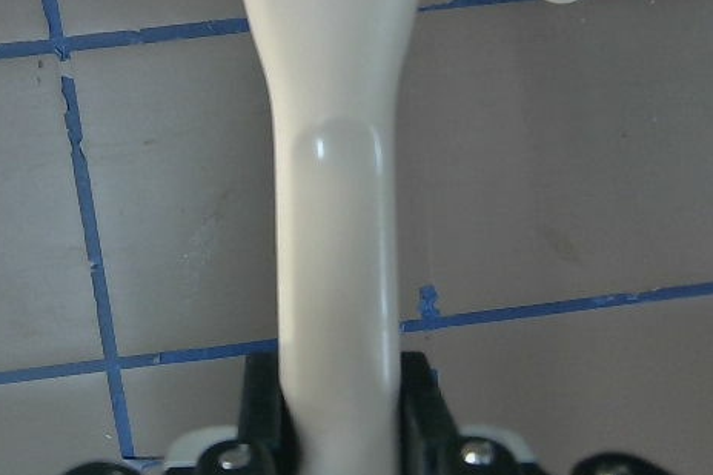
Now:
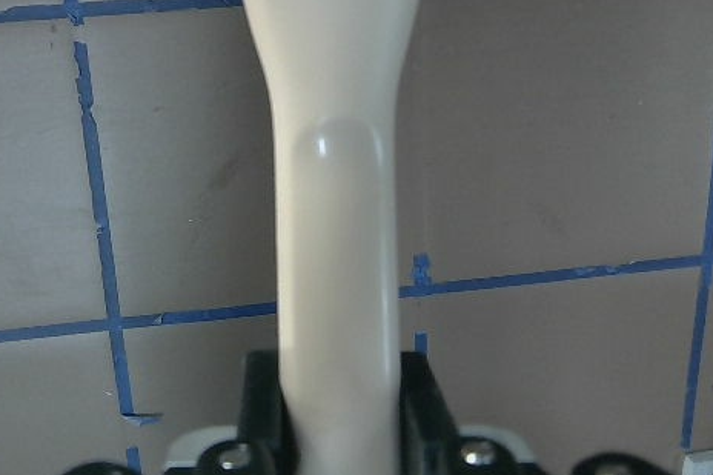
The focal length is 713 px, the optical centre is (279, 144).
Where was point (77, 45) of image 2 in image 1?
[64, 80]
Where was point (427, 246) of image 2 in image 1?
[434, 277]
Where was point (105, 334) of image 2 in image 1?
[103, 375]
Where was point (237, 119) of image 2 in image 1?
[230, 150]
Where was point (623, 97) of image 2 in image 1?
[635, 115]
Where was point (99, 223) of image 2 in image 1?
[92, 261]
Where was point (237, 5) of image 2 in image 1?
[225, 34]
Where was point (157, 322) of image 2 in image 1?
[156, 361]
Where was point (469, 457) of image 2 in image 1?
on the gripper
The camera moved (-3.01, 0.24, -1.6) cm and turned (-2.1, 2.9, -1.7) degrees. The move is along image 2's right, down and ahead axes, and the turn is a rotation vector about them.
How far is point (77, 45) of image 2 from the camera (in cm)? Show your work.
Match in image 1: (64, 80)
Lens distortion: small
With the camera's turn undone = (64, 80) rotated by (2.1, -2.9, 1.7) degrees = (25, 45)
Shift in x = 25 - 77 = -52 px
Pixels from centre = 25 - 279 = -254 px
Depth = (focal length * move right - pixels from centre * move ahead) / shift = (713 * (-3.01) - (-254) * (-1.6)) / (-52) = (-2146.13 - 406.4) / (-52) = -2552.53 / (-52) = 49.1 cm
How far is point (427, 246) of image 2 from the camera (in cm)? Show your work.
Match in image 1: (434, 277)
Lens distortion: small
With the camera's turn undone = (434, 277) rotated by (2.1, -2.9, 1.7) degrees = (392, 253)
Shift in x = 392 - 427 = -35 px
Pixels from centre = 392 - 279 = 113 px
Depth = (focal length * move right - pixels from centre * move ahead) / shift = (713 * (-3.01) - 113 * (-1.6)) / (-35) = (-2146.13 - (-180.8)) / (-35) = -1965.33 / (-35) = 56.2 cm
